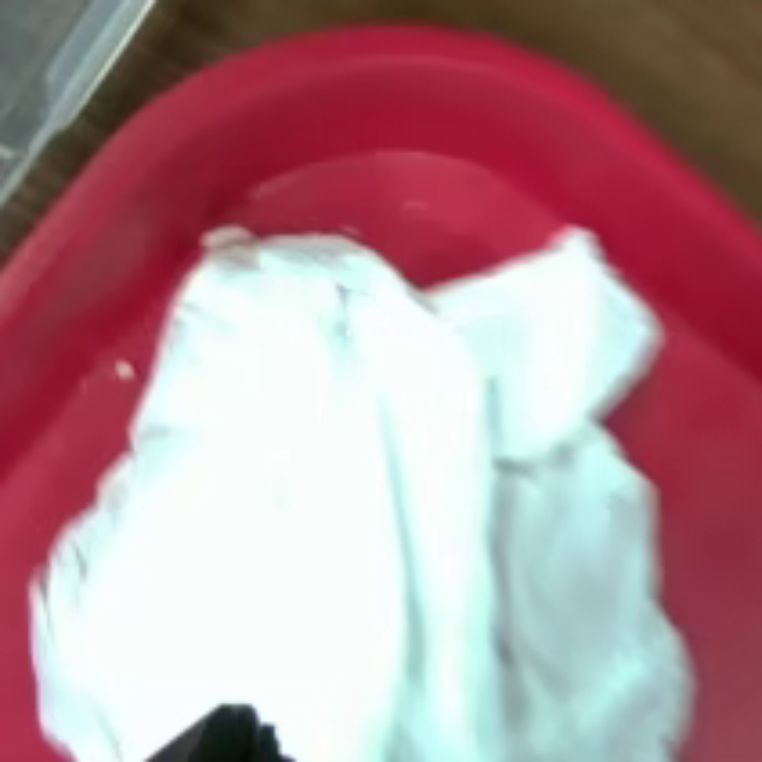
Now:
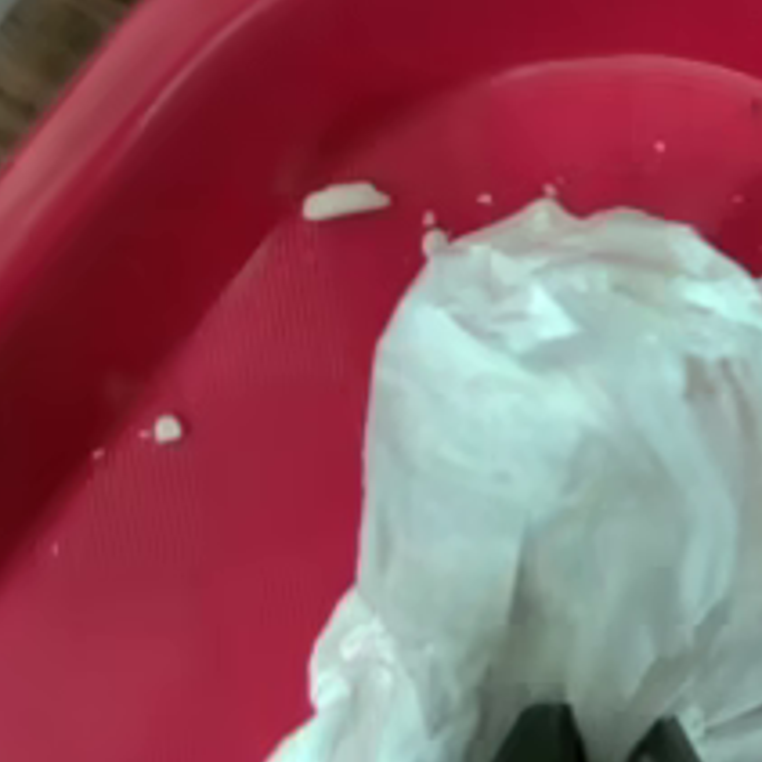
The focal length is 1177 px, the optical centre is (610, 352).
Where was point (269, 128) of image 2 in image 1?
[195, 205]
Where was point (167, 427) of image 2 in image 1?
[124, 368]
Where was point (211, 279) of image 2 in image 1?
[160, 293]
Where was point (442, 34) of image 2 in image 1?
[294, 151]
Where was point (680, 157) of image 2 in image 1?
[440, 219]
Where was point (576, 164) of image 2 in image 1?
[376, 224]
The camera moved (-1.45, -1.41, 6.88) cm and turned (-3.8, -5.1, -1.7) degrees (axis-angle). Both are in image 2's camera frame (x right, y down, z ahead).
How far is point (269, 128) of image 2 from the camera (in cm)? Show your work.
In image 1: (195, 205)
Lens distortion: small
With the camera's turn undone = (195, 205) rotated by (3.8, 5.1, 1.7) degrees = (311, 119)
Shift in x = 311 - 269 = 42 px
Pixels from centre = 311 - 610 = -299 px
Depth = (focal length * move right - pixels from centre * move ahead) / shift = (1177 * (-1.45) - (-299) * 6.88) / 42 = (-1706.65 - (-2057.12)) / 42 = 350.47 / 42 = 8.3 cm
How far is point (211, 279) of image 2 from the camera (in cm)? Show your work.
In image 1: (160, 293)
Lens distortion: small
With the camera's turn undone = (160, 293) rotated by (3.8, 5.1, 1.7) degrees = (277, 206)
Shift in y = 206 - 279 = -73 px
Pixels from centre = 206 - 352 = -146 px
Depth = (focal length * move down - pixels from centre * move ahead) / shift = (1177 * (-1.41) - (-146) * 6.88) / (-73) = (-1659.57 - (-1004.48)) / (-73) = -655.09 / (-73) = 9.0 cm
